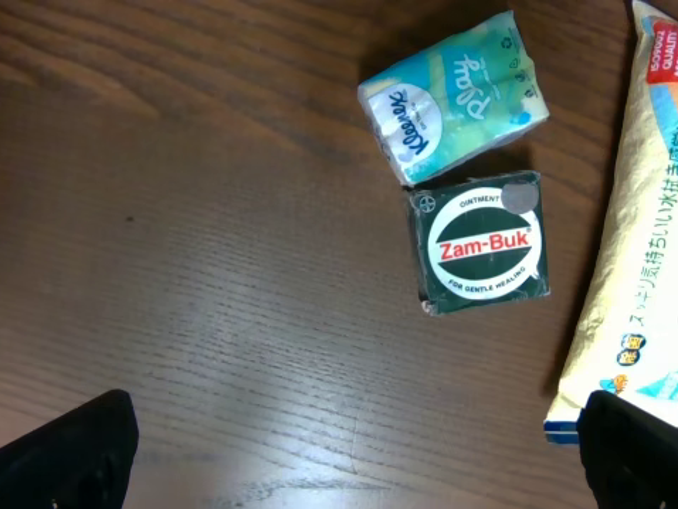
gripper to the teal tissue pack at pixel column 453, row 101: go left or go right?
right
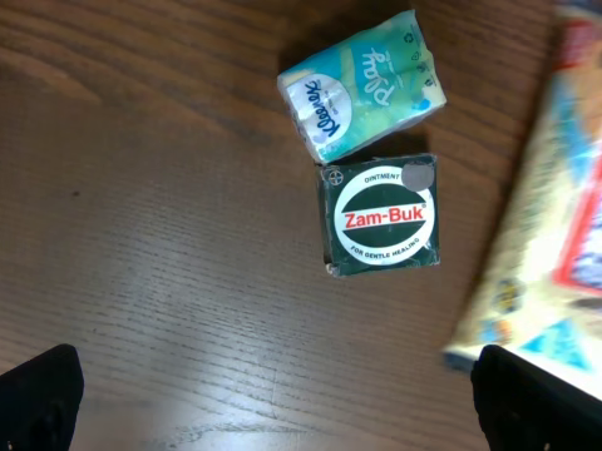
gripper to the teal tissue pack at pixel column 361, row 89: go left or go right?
right
